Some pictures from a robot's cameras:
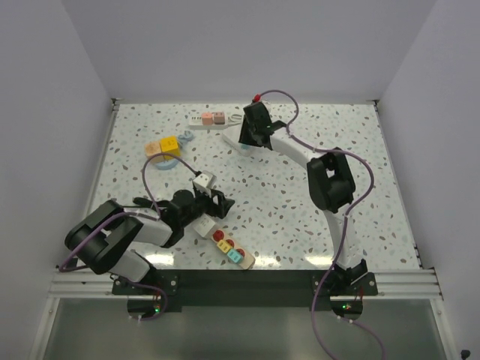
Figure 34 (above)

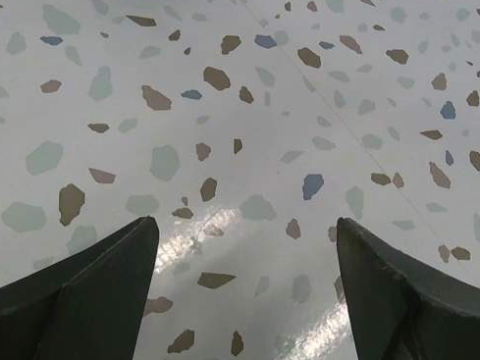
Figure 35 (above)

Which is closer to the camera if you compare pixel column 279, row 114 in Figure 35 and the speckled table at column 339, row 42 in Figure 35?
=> pixel column 279, row 114 in Figure 35
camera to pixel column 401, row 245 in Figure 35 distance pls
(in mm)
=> 221
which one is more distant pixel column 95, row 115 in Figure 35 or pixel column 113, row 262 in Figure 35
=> pixel column 95, row 115 in Figure 35
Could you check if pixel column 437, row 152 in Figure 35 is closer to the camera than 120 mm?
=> no
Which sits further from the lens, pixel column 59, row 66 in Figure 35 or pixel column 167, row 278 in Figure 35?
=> pixel column 59, row 66 in Figure 35
